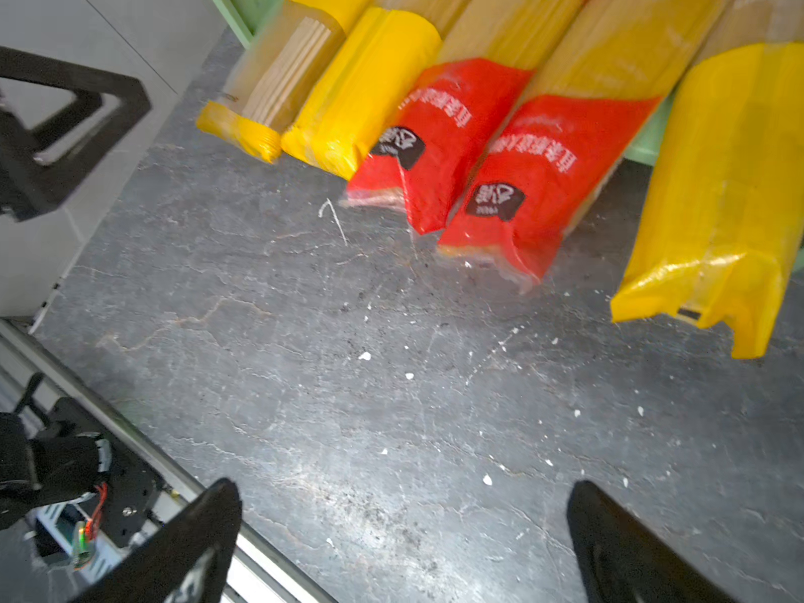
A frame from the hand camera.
(1) Gripper needs to go left or right to reach the plain yellow bag at (391,46)?
A. left
B. right
Solution: A
(2) Teleop check — nudging the hand 10 centimeters forward, would it still be short of the plain yellow bag at (391,46)?
A. Yes
B. No
Solution: A
